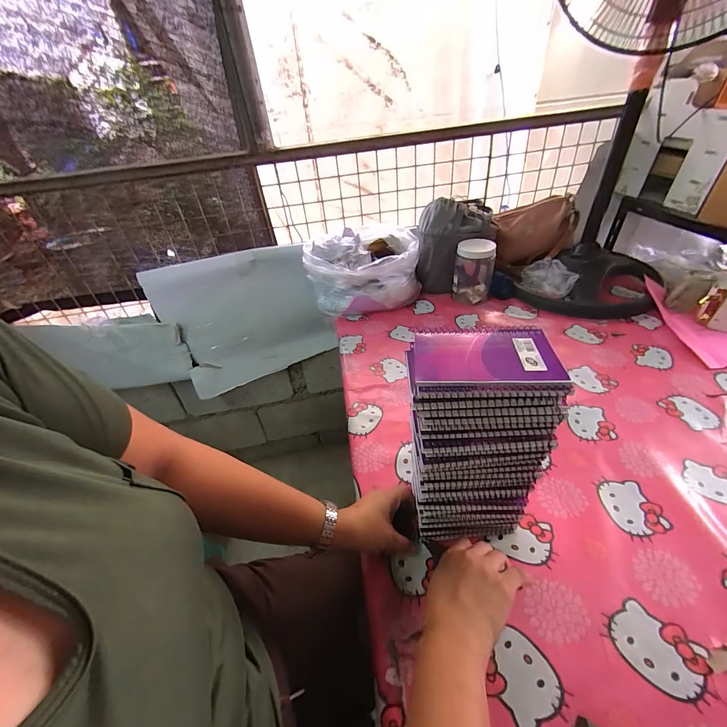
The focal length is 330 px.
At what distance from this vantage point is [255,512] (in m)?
0.380

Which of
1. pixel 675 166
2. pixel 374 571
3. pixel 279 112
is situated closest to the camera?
pixel 374 571

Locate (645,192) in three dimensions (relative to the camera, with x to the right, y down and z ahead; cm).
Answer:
(83.1, -50.4, 97.4)

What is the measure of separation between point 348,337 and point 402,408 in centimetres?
27.9

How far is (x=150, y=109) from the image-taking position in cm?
85.7

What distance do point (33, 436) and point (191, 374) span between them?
38.17 inches

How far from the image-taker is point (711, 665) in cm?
34.1

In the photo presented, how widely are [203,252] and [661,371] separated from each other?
3.847 feet

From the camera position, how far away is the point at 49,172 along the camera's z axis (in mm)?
797

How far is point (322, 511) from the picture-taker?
40.5 centimetres

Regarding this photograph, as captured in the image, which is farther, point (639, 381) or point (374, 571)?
point (639, 381)

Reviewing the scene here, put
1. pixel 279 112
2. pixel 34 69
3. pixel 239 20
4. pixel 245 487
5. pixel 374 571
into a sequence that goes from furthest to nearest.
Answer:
pixel 279 112 > pixel 34 69 > pixel 239 20 > pixel 374 571 > pixel 245 487

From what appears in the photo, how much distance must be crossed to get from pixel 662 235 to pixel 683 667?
4.362ft

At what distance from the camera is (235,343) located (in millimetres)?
1087

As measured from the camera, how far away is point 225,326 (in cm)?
106.0

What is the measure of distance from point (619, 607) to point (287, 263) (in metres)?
1.005

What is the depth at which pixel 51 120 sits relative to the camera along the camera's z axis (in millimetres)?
764

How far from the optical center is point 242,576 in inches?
18.06

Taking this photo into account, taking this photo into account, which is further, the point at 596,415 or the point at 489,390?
the point at 596,415

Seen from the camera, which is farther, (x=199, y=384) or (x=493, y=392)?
(x=199, y=384)

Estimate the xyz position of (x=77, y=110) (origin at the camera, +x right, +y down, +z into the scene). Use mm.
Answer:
(-671, -594, 776)

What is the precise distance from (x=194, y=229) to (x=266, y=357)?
431 mm

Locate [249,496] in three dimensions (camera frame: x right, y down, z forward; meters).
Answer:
(-0.132, 0.153, 0.381)
